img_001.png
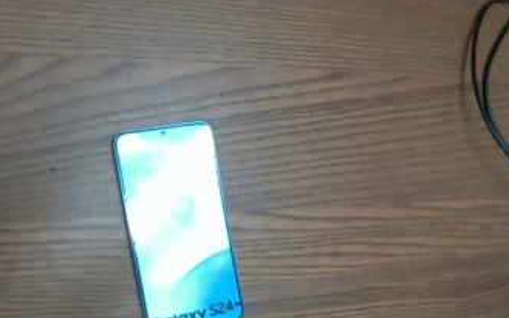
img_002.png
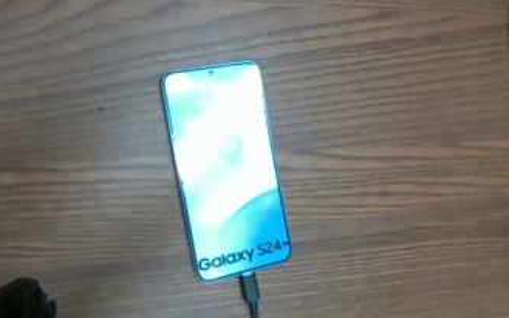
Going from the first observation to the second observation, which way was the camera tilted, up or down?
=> down
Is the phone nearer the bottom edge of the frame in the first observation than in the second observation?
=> yes
